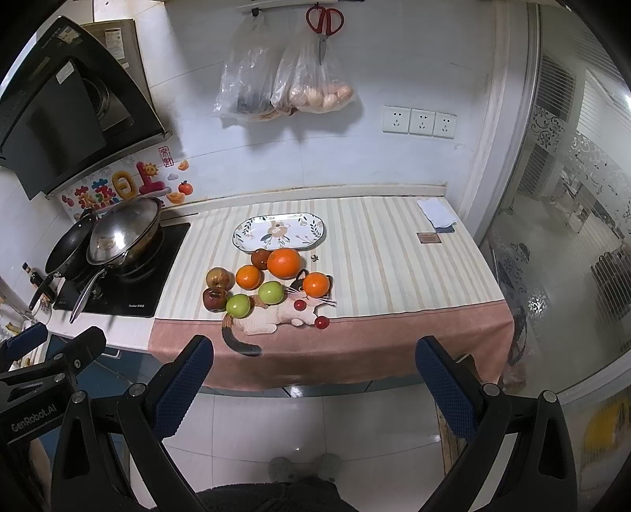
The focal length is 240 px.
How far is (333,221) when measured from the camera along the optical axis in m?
0.767

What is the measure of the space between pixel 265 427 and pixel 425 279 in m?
1.022

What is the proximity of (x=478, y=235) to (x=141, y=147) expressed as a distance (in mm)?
1239

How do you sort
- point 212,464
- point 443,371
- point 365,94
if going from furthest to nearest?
point 212,464 > point 365,94 > point 443,371

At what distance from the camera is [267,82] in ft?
1.523

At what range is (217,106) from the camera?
464 millimetres

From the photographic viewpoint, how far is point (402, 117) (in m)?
0.617

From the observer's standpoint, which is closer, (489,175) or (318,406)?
(489,175)

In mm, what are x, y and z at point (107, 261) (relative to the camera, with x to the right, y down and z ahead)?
(-591, -18, 515)

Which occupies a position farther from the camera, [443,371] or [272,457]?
[272,457]

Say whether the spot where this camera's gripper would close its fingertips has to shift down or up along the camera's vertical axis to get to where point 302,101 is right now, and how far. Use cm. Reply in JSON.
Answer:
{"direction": "up", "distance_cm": 46.2}

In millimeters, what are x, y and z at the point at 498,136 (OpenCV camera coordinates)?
(577, -406, 508)

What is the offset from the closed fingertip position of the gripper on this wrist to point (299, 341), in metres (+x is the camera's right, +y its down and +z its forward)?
(-0.031, 0.126, 0.388)

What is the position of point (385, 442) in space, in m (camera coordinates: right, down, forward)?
(0.349, 0.848, 0.920)

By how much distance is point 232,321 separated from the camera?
1.829 feet

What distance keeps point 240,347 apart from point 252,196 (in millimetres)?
548

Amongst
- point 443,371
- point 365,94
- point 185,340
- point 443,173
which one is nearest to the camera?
point 443,371

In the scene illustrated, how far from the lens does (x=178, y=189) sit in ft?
2.601

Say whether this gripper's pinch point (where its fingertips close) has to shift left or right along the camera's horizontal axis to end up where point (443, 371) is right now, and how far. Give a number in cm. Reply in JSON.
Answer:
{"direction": "right", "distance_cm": 5.2}

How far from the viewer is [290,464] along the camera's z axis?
86.1cm

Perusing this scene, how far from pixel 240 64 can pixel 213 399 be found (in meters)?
1.437

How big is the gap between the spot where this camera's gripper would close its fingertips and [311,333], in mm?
413

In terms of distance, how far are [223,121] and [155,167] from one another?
0.326 meters

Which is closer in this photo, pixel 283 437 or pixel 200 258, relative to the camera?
pixel 200 258

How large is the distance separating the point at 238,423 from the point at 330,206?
1123 millimetres

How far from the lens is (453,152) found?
2.302 feet

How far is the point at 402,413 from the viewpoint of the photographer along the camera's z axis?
1.007 m
